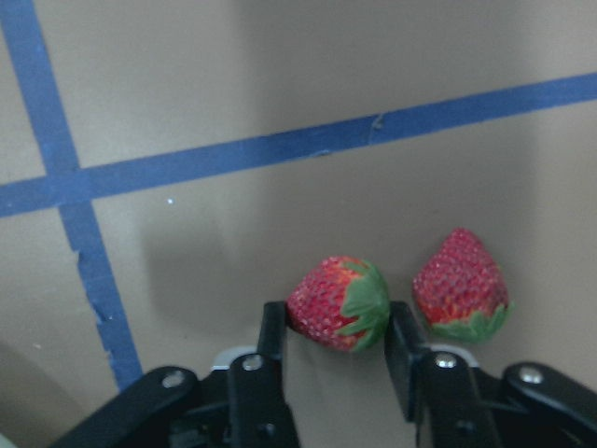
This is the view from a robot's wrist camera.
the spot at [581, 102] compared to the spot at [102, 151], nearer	the spot at [102, 151]
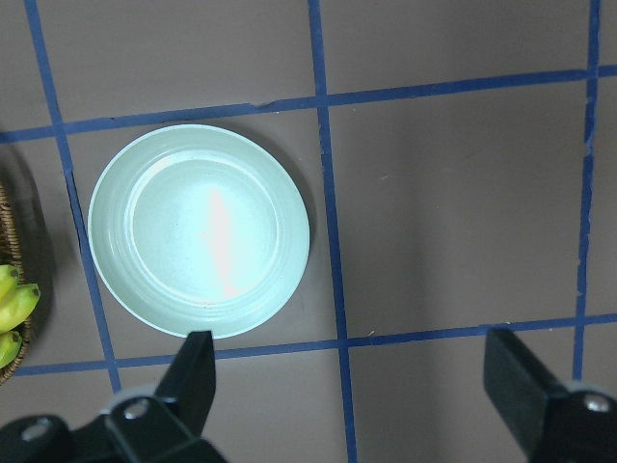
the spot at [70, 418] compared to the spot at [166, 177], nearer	the spot at [166, 177]
